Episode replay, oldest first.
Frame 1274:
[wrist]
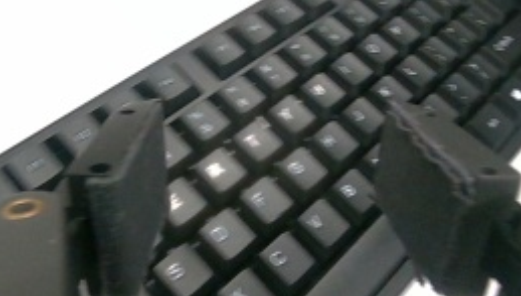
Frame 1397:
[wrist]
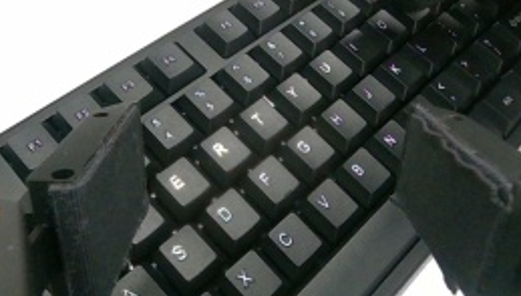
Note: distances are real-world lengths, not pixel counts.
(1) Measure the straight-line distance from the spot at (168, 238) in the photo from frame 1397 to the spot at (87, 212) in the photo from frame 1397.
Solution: I'd say 61 millimetres.
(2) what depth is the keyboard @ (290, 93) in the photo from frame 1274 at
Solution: I'd estimate 181 millimetres.
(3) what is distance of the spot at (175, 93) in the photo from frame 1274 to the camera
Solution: 166 millimetres, roughly.
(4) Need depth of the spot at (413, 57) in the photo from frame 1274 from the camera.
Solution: Its depth is about 199 millimetres.
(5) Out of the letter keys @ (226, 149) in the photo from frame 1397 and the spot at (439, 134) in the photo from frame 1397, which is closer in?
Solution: The spot at (439, 134) in the photo from frame 1397 sits closer.
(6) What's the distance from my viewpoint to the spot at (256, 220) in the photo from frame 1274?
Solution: Roughly 148 millimetres.
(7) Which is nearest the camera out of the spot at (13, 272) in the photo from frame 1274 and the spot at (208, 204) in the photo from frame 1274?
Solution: The closer one is the spot at (13, 272) in the photo from frame 1274.
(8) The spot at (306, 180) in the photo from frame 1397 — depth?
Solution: Depth: 152 millimetres.
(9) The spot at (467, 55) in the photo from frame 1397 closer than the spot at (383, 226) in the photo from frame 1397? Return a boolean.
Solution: false
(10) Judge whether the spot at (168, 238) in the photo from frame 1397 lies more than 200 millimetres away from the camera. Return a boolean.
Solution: false
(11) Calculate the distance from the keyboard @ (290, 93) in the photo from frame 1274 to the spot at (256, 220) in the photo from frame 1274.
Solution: 59 millimetres or so.
